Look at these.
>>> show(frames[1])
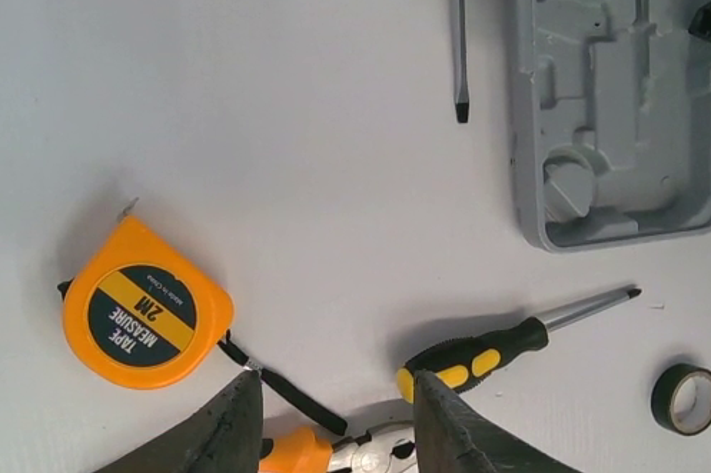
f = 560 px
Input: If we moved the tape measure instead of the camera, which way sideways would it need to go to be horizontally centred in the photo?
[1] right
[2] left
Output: 1
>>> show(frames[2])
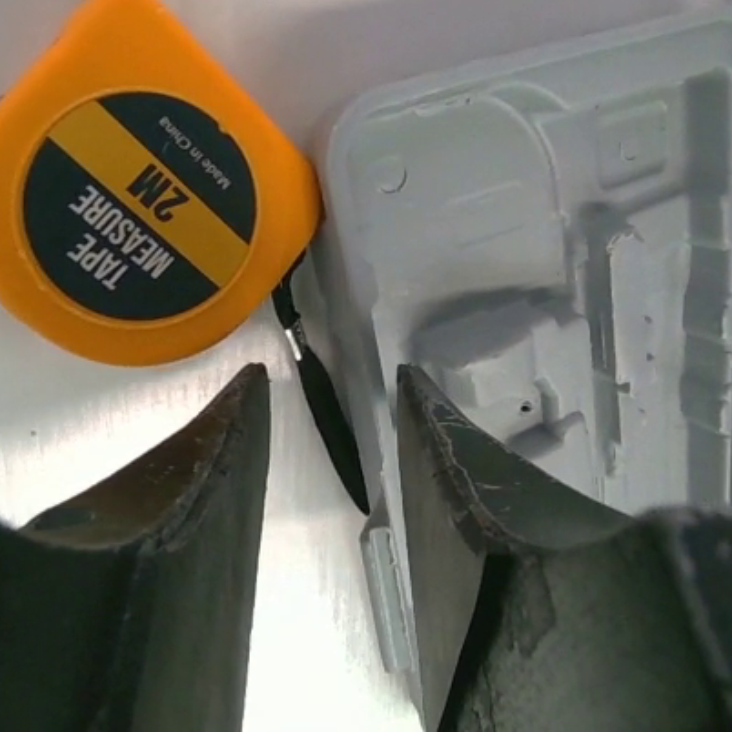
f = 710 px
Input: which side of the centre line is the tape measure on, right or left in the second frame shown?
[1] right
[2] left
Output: 2
